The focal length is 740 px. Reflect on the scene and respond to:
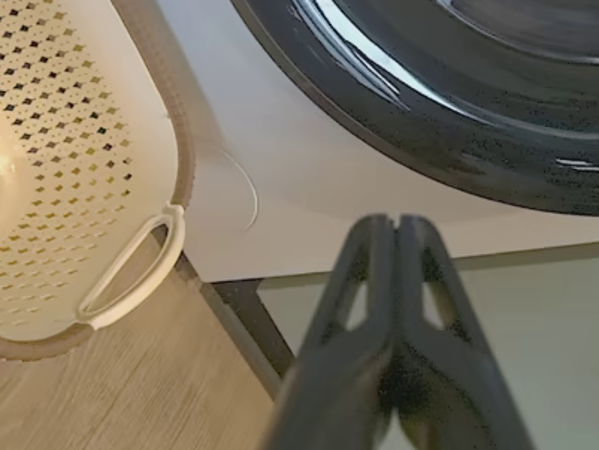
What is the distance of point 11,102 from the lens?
56.0 cm

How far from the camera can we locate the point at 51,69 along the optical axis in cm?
53.9

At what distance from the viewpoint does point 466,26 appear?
1.428 ft

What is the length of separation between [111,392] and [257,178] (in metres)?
0.218

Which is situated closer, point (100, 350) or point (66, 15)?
point (66, 15)

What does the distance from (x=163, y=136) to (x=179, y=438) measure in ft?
1.036

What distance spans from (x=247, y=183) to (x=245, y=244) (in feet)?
0.238

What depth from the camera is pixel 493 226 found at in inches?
21.61

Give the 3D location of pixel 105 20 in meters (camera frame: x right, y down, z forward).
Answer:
(-0.132, -0.139, 0.505)

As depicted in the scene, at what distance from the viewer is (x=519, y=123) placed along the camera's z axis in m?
0.444

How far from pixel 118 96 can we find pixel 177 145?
0.055m

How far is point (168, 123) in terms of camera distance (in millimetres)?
533

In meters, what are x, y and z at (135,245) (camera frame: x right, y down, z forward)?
(-0.109, 0.013, 0.514)

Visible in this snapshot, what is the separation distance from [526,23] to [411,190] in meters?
0.170

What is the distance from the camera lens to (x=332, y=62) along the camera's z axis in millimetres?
461

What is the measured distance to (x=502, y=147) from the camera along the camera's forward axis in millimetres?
454

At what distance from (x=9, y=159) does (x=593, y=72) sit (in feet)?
1.396

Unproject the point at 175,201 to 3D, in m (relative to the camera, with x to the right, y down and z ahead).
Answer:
(-0.085, -0.017, 0.527)

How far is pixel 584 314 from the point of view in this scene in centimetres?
57.5
